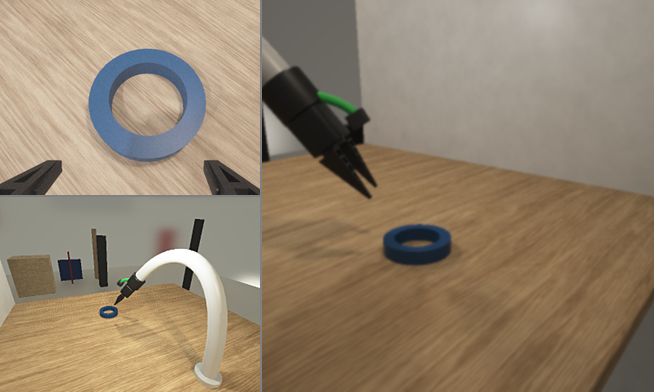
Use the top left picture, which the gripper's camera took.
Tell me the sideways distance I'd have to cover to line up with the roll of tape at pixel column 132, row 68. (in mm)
For the roll of tape at pixel column 132, row 68: 15 mm to the left.
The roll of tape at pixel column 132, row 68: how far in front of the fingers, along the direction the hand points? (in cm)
12.7 cm along the approach axis.
